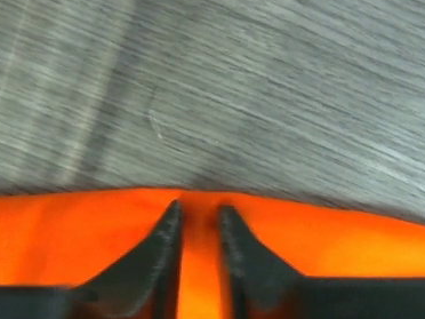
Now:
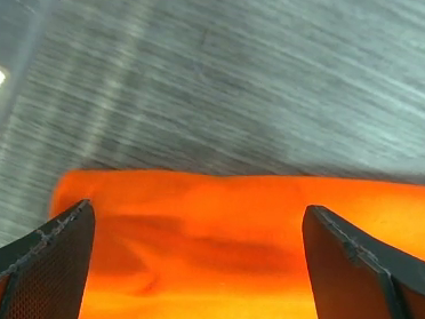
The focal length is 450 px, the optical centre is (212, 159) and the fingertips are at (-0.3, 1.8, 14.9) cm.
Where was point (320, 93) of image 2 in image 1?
[280, 151]
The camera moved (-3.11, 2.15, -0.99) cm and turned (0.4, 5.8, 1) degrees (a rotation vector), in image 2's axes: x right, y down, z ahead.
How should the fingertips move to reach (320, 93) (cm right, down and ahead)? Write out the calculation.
Match in image 1: (280, 151)
Lens distortion: small
Corrected for the turn = (280, 151) rotated by (-0.4, -5.8, -1) degrees = (234, 153)
Shift in x = 234 - 320 = -86 px
Pixels from centre = 234 - 212 = 22 px
Depth = (focal length · move right - pixels from centre · move ahead) / shift = (450 · (-3.11) - 22 · (-0.99)) / (-86) = (-1399.5 - (-21.78)) / (-86) = -1377.72 / (-86) = 16.0 cm
Right of the camera = (x - centre x) · depth / focal length = (320 - 212) · 16.0 / 450 = 3.8 cm
Down from the camera = (y - centre y) · depth / focal length = (93 - 159) · 16.0 / 450 = -2.3 cm
Offset = (right, down, depth) - fingertips = (3.8, -2.3, 16.0) - (-0.3, 1.8, 14.9) = (4.1, -4.1, 1.1) cm
If I closed now, would that point be between the fingertips? no
